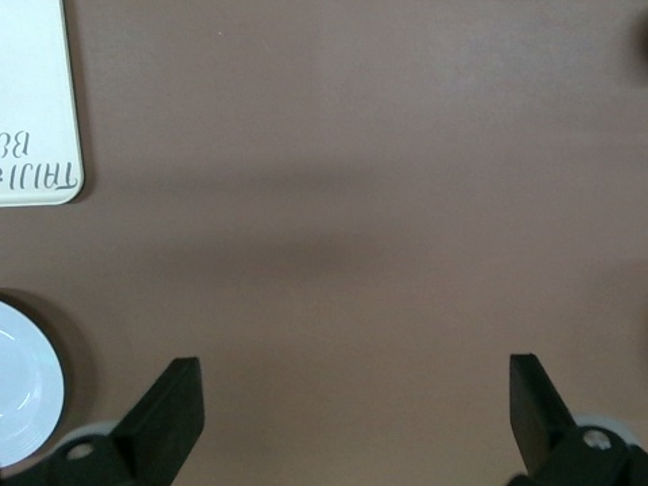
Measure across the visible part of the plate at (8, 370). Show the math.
Physical size ≈ 19.1 cm
Opposite edges: (10, 307), (10, 463)
Size in the image = 463 - 307 = 156 px
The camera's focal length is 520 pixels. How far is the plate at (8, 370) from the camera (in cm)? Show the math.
Depth = focal length * physical size / size in the image = 520 * 19.1 / 156 = 63.7 cm
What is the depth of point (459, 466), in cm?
64.1
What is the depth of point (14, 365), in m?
0.624
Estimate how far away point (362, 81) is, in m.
0.586
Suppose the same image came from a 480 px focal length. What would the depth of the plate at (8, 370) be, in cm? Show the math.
Depth = focal length * physical size / size in the image = 480 * 19.1 / 156 = 58.8 cm
